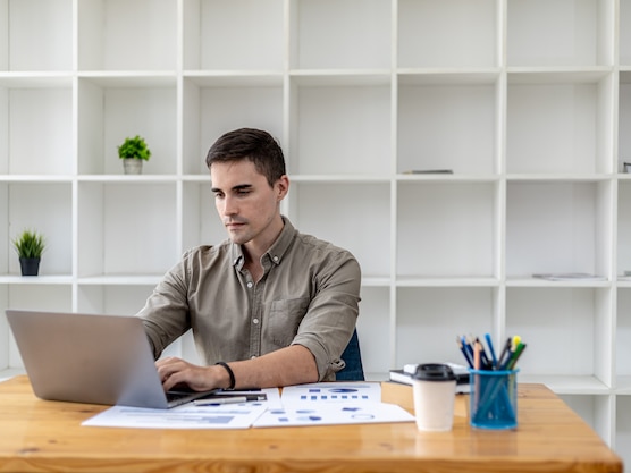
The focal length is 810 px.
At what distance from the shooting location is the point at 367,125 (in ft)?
12.0

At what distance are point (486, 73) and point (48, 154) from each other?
202 cm

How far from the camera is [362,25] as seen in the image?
11.9 ft

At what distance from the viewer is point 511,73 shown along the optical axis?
10.8ft

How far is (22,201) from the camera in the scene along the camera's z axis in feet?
12.5

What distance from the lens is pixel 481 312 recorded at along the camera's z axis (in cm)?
362

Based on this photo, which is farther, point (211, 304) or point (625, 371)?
point (625, 371)

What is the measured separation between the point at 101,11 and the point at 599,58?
7.36 ft

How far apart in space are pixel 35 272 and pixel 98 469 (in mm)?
2391

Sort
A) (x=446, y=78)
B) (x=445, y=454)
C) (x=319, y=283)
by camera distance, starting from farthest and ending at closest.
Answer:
(x=446, y=78) → (x=319, y=283) → (x=445, y=454)

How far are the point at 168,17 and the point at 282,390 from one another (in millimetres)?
2361

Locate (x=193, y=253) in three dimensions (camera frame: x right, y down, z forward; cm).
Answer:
(-38, 5, 253)

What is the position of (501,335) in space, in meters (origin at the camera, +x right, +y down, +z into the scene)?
(0.76, 0.41, 3.31)

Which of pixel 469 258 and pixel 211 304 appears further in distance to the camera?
pixel 469 258

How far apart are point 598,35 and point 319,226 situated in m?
1.48

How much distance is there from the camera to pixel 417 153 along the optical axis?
11.9 feet

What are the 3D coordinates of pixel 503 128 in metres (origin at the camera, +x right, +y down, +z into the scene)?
(0.77, -0.44, 3.30)

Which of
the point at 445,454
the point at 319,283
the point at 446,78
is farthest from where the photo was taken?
the point at 446,78

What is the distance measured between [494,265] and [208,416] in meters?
2.21

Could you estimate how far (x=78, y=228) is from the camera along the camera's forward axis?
346 cm

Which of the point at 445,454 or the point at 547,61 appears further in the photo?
the point at 547,61

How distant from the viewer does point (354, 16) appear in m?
3.64

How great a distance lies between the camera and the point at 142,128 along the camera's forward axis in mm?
3743
